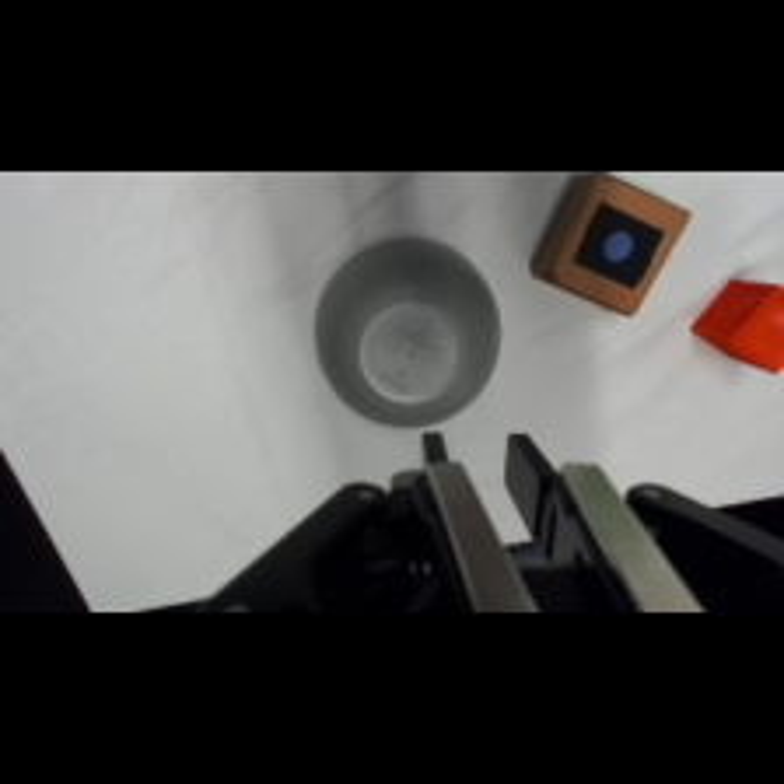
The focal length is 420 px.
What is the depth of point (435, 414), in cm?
39.0
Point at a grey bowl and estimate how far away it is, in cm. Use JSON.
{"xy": [407, 334], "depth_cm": 33.7}
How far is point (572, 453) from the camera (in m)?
0.453
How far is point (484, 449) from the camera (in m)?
0.449
